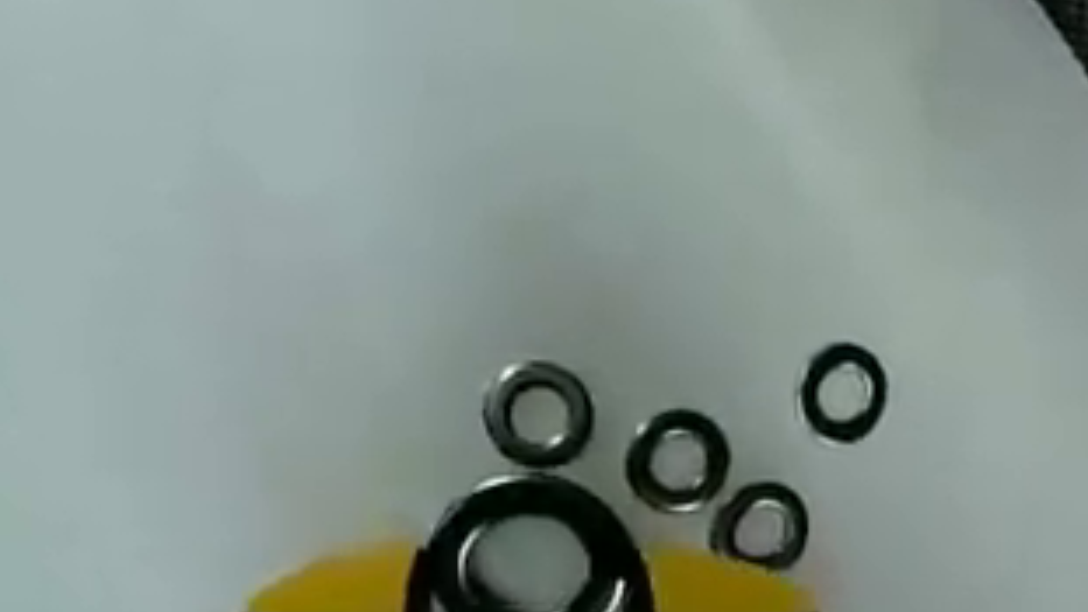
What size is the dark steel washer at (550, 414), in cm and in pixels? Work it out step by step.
Physical size ~ 2.0 cm
Edges: (484, 414), (592, 414)
Size in the image = 592 - 484 = 108 px
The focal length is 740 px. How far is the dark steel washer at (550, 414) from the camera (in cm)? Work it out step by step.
Depth = focal length * physical size / size in the image = 740 * 2.0 / 108 = 13.7 cm
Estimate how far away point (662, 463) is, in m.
0.129
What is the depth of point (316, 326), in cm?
13.6
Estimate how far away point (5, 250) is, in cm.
14.1
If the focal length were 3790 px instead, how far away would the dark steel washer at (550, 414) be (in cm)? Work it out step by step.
Depth = focal length * physical size / size in the image = 3790 * 2.0 / 108 = 70.2 cm
